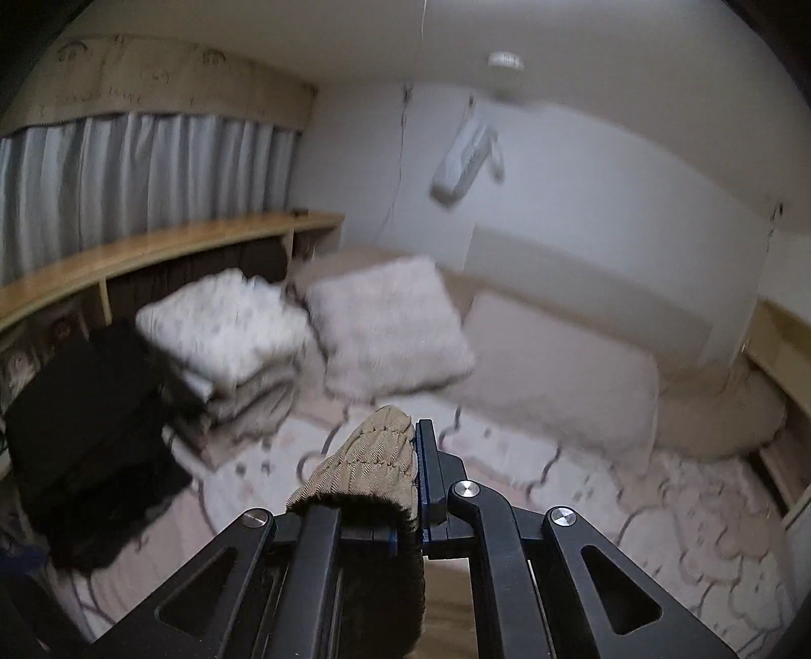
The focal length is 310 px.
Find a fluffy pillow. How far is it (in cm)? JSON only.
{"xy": [386, 326], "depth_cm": 72.7}
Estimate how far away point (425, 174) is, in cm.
107.4
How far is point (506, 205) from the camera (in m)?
1.03
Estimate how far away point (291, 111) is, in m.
1.00
